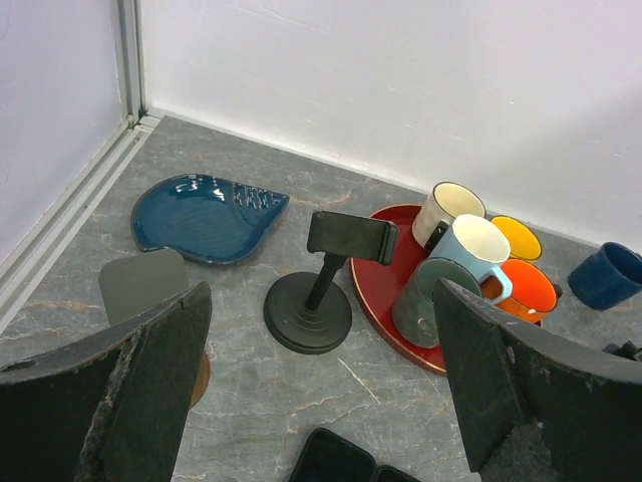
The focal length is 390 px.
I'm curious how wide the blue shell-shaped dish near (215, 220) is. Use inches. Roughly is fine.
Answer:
7in.
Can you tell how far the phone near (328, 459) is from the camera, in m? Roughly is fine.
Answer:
0.39m.
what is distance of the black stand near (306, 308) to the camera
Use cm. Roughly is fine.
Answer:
48cm.
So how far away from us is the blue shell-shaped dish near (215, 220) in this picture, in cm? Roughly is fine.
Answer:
54cm.
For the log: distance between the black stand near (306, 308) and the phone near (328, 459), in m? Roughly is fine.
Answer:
0.17m.
